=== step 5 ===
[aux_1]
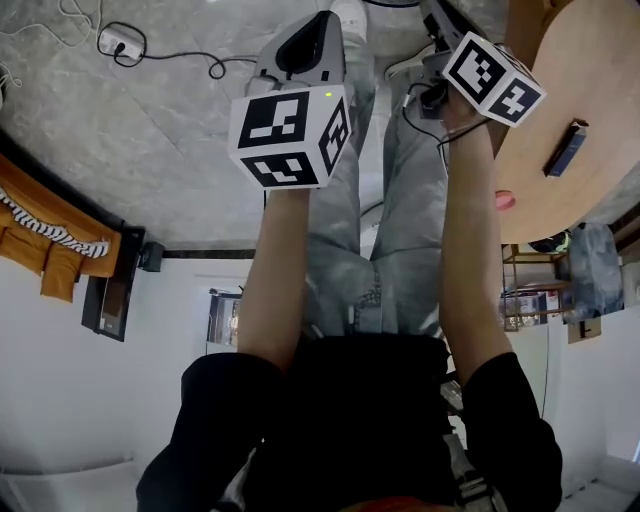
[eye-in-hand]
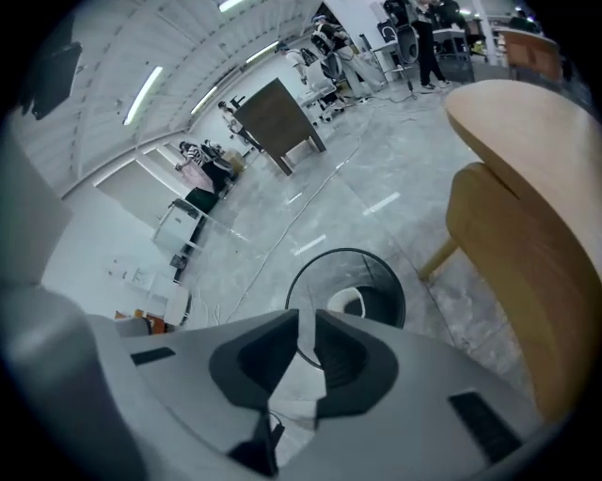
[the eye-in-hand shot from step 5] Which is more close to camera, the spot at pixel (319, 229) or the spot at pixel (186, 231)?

Of the spot at pixel (319, 229) and the spot at pixel (186, 231), the camera is closer to the spot at pixel (319, 229).

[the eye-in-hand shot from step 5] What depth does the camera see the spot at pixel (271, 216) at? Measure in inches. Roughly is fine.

The distance between the camera and the spot at pixel (271, 216) comes out to 43in.

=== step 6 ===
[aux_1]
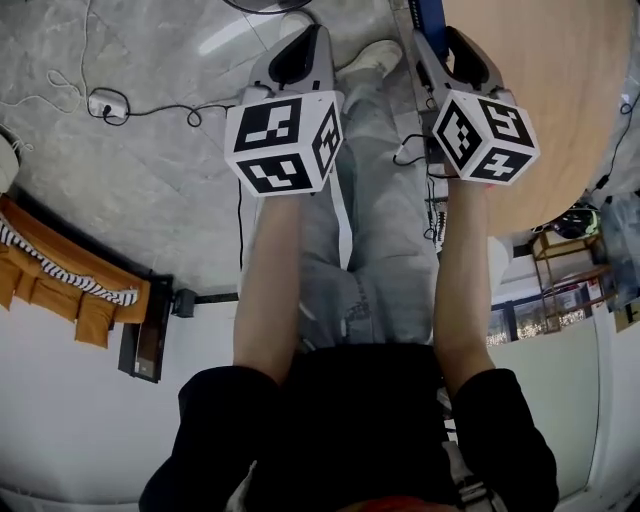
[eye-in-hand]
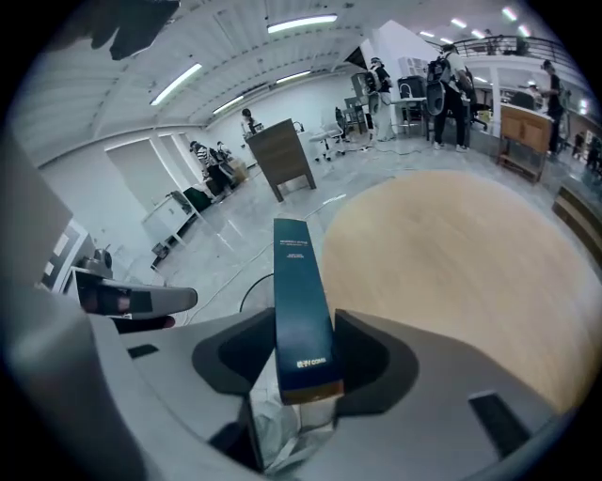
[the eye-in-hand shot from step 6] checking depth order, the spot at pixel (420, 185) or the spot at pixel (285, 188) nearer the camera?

Comparing the spot at pixel (420, 185) with the spot at pixel (285, 188), the nearer to the camera is the spot at pixel (420, 185).

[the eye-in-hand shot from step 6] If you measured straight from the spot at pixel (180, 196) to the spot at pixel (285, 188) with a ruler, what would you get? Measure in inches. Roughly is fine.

The 3D distance between the spot at pixel (180, 196) and the spot at pixel (285, 188) comes to 91in.

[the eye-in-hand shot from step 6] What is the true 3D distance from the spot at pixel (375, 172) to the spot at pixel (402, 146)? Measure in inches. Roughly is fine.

A string stretched from the spot at pixel (375, 172) to the spot at pixel (402, 146) would measure 46in.

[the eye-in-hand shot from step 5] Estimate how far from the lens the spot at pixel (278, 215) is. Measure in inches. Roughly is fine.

The spot at pixel (278, 215) is at a depth of 40in.

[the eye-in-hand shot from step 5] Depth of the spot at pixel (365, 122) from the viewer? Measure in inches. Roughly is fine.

The spot at pixel (365, 122) sits 43in from the camera.

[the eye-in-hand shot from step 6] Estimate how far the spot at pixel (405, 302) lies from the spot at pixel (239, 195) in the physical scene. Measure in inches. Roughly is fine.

The distance separating the spot at pixel (239, 195) and the spot at pixel (405, 302) is roughly 115in.

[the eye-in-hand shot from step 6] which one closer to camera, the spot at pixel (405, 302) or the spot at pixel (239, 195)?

Between the spot at pixel (405, 302) and the spot at pixel (239, 195), the one that comes first in depth is the spot at pixel (405, 302).

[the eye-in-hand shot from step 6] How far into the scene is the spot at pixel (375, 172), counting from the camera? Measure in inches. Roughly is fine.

Relative to the camera, the spot at pixel (375, 172) sits at a depth of 52in.

